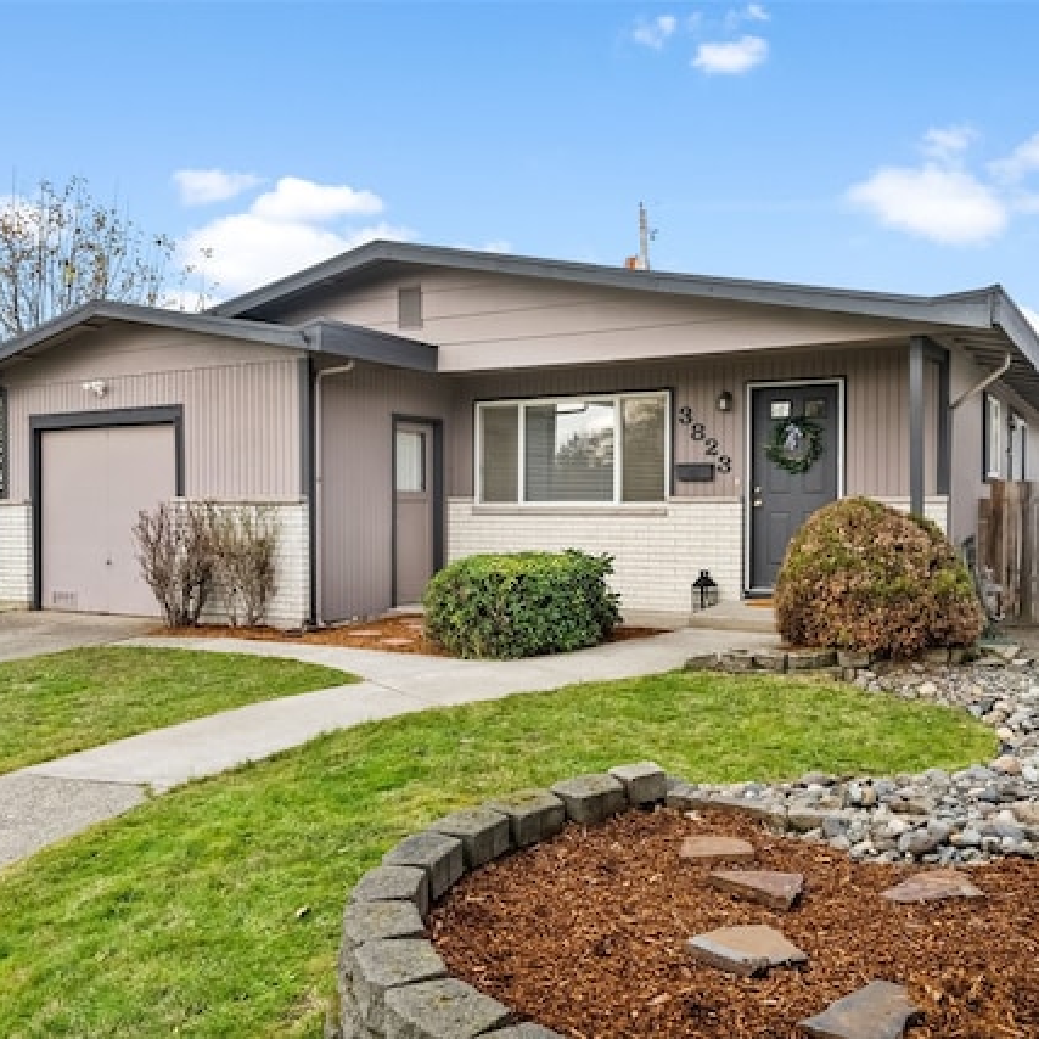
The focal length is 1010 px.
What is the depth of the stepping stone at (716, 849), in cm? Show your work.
Edge pixels: (679, 849), (755, 849)
Actual size ≈ 25.2 cm
Size in pixels = 755 − 679 = 76 px
Depth = focal length × actual size / size in pixels = 1010 × 25.2 / 76 = 334.9 cm
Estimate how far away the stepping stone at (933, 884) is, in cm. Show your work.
Edge pixels: (881, 895), (977, 886)
Actual size ≈ 28.4 cm
Size in pixels = √((977 − 881)² + (895 − 886)²) = 96 px
Depth = focal length × actual size / size in pixels = 1010 × 28.4 / 96 = 298.8 cm
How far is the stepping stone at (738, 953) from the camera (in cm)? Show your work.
Edge pixels: (690, 955), (798, 947)
Actual size ≈ 26.5 cm
Size in pixels = √((798 − 690)² + (955 − 947)²) = 108 px
Depth = focal length × actual size / size in pixels = 1010 × 26.5 / 108 = 247.8 cm
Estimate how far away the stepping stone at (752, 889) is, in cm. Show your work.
Edge pixels: (709, 879), (803, 891)
Actual size ≈ 27.9 cm
Size in pixels = √((803 − 709)² + (891 − 879)²) = 95 px
Depth = focal length × actual size / size in pixels = 1010 × 27.9 / 95 = 296.6 cm
